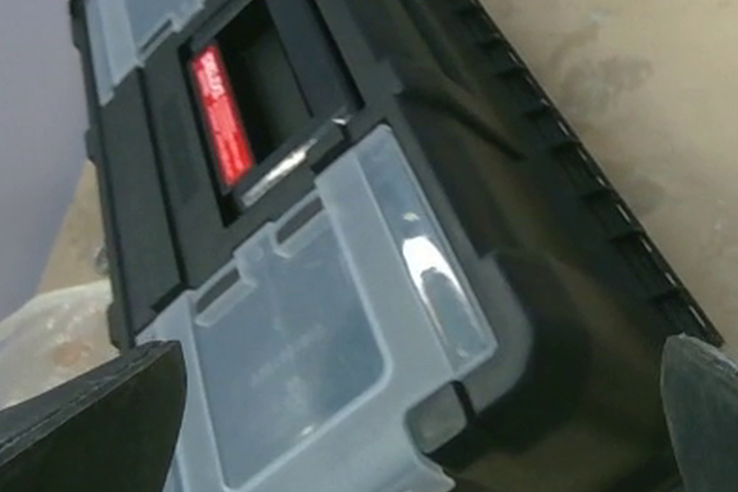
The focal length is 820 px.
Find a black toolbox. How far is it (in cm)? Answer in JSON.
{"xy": [383, 250], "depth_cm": 27.8}
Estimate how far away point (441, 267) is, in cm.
26.1
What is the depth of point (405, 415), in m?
0.244
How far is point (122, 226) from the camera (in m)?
0.378
